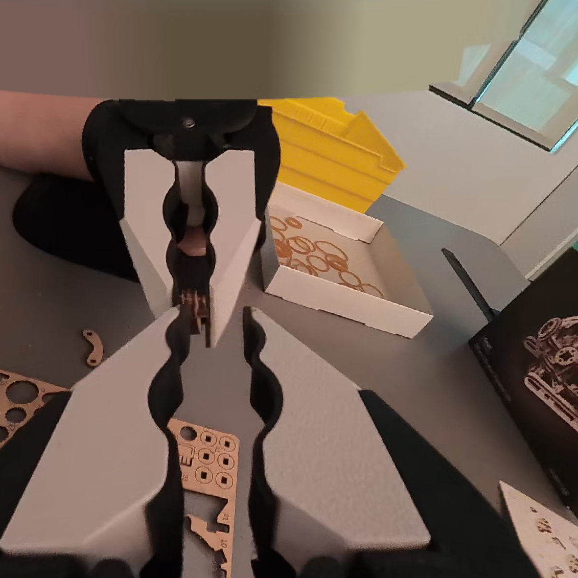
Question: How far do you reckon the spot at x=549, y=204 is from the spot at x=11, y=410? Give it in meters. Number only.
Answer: 3.847

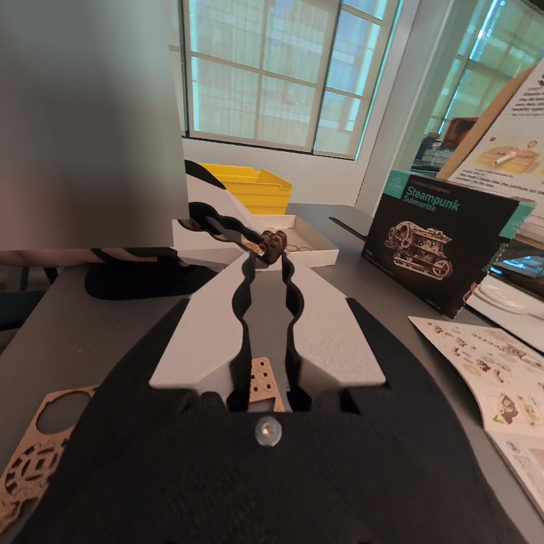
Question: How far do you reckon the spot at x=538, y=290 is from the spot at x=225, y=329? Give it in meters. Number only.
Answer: 3.127

